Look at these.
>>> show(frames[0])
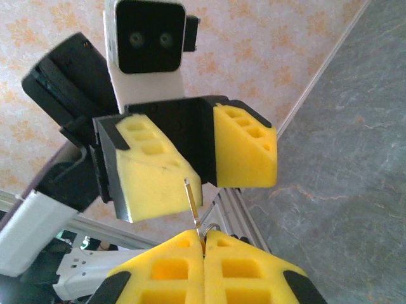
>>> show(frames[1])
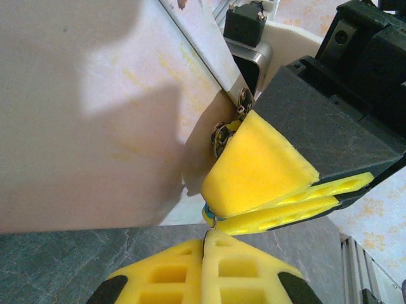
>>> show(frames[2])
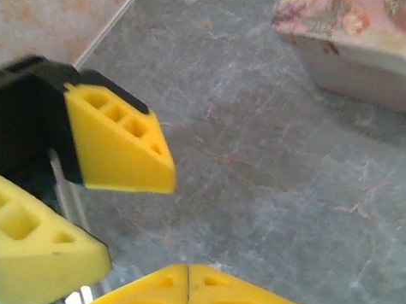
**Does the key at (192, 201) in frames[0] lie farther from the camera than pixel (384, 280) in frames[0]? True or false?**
false

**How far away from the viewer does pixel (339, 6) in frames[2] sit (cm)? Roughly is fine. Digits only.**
21

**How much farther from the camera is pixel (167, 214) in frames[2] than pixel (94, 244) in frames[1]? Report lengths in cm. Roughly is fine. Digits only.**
13

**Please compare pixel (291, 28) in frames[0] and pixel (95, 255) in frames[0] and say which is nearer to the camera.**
pixel (95, 255) in frames[0]

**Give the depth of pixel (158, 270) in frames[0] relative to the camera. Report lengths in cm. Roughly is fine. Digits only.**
7

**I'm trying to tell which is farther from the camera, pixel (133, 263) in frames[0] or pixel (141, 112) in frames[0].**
pixel (141, 112) in frames[0]

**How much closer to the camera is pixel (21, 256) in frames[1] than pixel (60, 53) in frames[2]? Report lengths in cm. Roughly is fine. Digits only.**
44

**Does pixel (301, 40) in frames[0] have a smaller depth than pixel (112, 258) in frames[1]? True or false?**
false

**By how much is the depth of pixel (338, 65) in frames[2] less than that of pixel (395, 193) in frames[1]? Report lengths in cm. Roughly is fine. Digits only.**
39

